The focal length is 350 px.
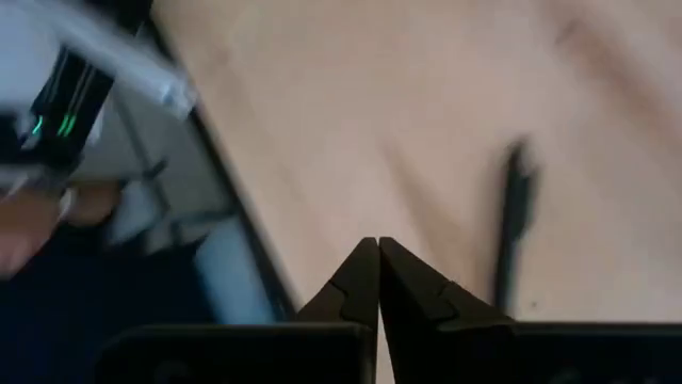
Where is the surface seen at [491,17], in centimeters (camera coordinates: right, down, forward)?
(6.6, -7.9, 15.6)

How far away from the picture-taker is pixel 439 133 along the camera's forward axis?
0.176 meters

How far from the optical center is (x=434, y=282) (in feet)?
0.240

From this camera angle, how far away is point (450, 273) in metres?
0.184

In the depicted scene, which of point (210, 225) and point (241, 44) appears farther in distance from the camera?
point (210, 225)

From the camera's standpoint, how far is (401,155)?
189 mm

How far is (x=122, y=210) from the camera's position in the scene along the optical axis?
0.381 m

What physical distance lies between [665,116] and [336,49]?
0.514ft

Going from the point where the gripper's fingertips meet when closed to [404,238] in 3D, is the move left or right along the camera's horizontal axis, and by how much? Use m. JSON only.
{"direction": "right", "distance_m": 0.022}

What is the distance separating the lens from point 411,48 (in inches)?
7.00

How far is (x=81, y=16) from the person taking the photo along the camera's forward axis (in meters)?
0.251

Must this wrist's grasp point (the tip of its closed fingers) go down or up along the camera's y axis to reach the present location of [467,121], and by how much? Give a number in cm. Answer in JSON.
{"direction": "up", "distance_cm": 5.3}

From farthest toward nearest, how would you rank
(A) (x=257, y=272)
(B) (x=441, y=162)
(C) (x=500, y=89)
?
(A) (x=257, y=272) > (B) (x=441, y=162) > (C) (x=500, y=89)

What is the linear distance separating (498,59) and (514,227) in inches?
3.09

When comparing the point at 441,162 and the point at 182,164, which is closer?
the point at 441,162

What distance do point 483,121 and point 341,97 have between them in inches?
3.25

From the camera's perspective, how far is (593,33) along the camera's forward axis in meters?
0.137

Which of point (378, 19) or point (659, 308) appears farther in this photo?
point (378, 19)

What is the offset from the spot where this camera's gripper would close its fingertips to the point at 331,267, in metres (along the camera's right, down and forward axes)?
(-0.021, 0.031, 0.118)

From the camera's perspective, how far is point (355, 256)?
3.49 inches

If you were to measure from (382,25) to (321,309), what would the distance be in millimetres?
168

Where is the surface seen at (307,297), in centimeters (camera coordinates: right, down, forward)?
(-2.8, 7.4, 24.3)

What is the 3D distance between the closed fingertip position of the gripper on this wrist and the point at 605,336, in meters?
0.076

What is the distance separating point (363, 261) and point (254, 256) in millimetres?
202

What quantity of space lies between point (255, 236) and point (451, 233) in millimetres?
151

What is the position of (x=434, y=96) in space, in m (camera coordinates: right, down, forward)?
(0.044, -0.049, 0.175)

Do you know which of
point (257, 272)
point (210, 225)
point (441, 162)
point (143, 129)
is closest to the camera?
point (441, 162)
